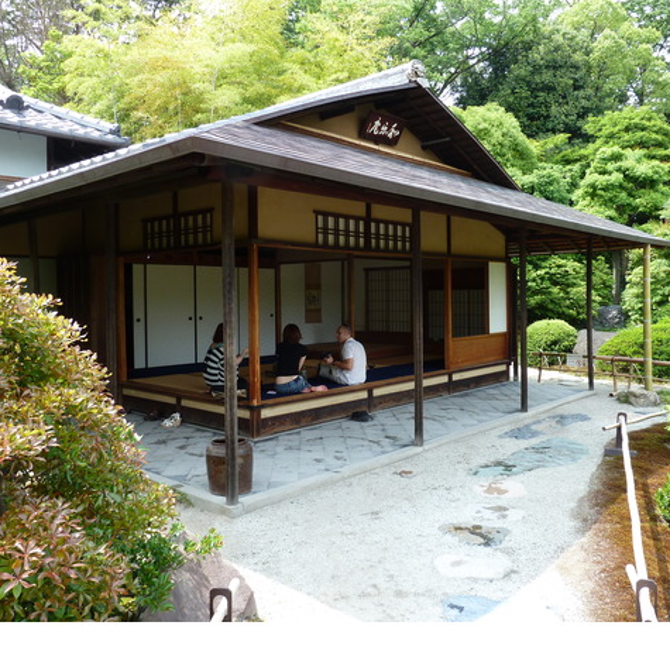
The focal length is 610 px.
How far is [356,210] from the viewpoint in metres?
7.66

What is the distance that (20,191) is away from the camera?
5637mm

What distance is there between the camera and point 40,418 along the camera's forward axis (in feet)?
6.87

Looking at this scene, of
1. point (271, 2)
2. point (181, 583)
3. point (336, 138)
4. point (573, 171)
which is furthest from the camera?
point (573, 171)

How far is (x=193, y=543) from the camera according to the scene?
9.86 ft

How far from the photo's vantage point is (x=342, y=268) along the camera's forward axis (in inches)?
496

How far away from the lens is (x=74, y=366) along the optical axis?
240 cm

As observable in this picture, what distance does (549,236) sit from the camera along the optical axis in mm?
11212

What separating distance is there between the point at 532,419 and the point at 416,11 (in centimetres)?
1982

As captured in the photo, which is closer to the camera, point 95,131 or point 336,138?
point 336,138

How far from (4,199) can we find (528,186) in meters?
15.6

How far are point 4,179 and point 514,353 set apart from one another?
9632 mm

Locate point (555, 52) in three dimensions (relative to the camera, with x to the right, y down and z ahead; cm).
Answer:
(842, -1079, 2267)

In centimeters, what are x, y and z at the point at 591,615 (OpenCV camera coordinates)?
(139, 152, 336)

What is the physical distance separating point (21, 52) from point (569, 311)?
2107 cm

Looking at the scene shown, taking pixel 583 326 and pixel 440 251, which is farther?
pixel 583 326

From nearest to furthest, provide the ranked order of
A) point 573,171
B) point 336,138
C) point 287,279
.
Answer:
1. point 336,138
2. point 287,279
3. point 573,171

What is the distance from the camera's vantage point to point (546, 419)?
8558 mm

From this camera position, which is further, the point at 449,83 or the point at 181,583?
the point at 449,83

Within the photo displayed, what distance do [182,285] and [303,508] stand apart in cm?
623

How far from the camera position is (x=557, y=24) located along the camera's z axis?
24370mm

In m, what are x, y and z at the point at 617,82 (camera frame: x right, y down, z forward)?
(10.81, -9.67, 22.70)

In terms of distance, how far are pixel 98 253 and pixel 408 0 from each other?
18597mm
